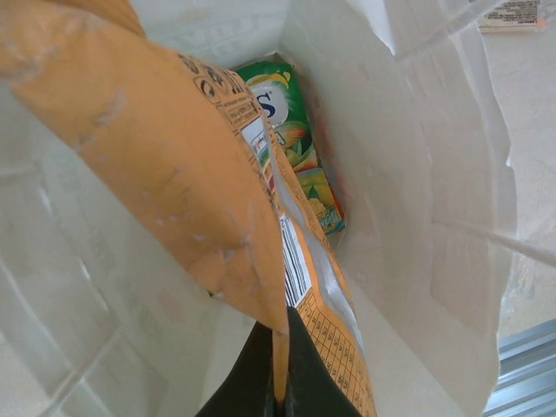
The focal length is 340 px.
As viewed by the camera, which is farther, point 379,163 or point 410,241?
point 379,163

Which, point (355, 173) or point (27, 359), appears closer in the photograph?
point (27, 359)

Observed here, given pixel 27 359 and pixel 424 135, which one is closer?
pixel 27 359

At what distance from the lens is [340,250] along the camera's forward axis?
31.6cm

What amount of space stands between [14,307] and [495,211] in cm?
17.2

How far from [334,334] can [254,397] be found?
0.067 m

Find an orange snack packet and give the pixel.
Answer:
(175, 148)

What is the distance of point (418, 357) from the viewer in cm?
15.8

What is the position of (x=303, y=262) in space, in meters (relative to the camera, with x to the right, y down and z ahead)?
(0.010, 0.019, 0.116)

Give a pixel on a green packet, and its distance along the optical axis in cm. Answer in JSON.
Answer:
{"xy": [295, 130], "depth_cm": 27.6}

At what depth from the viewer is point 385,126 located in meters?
0.184

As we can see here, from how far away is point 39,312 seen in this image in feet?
0.404

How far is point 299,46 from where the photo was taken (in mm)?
249

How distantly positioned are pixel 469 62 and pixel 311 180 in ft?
0.596

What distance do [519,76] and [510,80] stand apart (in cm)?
1.1

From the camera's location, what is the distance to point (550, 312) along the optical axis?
1.350 ft

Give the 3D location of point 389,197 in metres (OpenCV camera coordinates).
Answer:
(0.071, -0.005, 0.209)

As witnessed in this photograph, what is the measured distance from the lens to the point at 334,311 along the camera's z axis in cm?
12.5

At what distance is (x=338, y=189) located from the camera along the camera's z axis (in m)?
0.313
